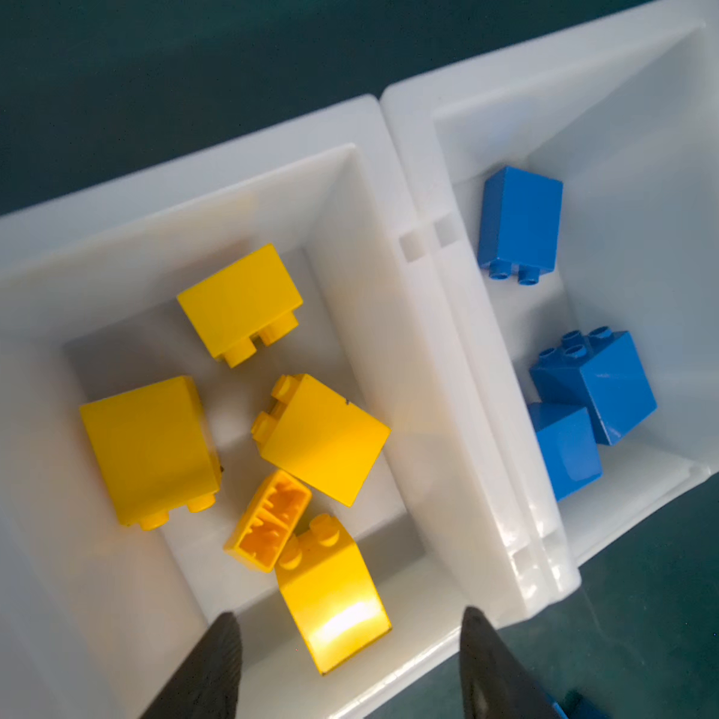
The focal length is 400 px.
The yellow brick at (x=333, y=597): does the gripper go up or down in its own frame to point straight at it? down
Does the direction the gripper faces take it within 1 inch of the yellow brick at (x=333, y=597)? no
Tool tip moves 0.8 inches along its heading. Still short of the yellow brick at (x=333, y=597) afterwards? yes
